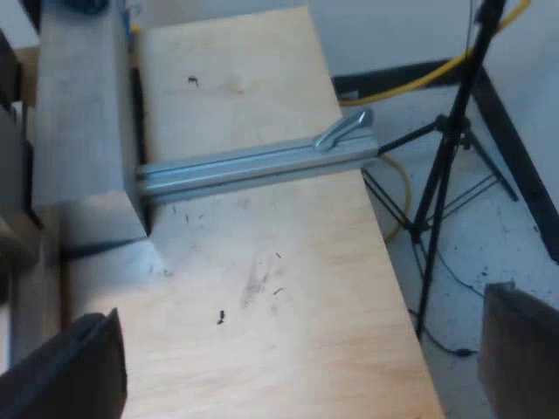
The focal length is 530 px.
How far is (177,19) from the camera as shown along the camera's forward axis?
1.104 meters

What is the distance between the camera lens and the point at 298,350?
45.3 centimetres

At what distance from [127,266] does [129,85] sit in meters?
0.206

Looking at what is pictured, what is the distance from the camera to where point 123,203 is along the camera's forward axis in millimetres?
460

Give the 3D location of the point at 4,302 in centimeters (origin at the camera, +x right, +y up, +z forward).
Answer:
(-22.1, -6.5, 42.1)

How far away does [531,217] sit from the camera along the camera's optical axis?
143.7 centimetres

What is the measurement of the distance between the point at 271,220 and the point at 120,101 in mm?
180

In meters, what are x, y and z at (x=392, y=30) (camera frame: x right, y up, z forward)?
(0.258, 0.463, 1.320)

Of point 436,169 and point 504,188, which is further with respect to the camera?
point 504,188

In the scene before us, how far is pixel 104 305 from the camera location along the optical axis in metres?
0.478

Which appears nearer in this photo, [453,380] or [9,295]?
[9,295]

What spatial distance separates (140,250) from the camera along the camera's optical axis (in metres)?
0.506

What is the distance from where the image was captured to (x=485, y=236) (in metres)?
1.410

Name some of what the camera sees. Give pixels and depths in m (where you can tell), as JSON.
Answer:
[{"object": "aluminium rail", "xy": [252, 166], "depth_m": 0.528}, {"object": "black tripod", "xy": [445, 166], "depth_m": 1.034}, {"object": "yellow cable", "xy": [419, 82]}, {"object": "grey floor", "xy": [515, 252], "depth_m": 1.382}]

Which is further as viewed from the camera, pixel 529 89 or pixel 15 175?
pixel 529 89

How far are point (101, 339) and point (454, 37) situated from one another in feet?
4.750

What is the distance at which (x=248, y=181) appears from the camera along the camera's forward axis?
1.764ft

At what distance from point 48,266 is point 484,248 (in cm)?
117.8
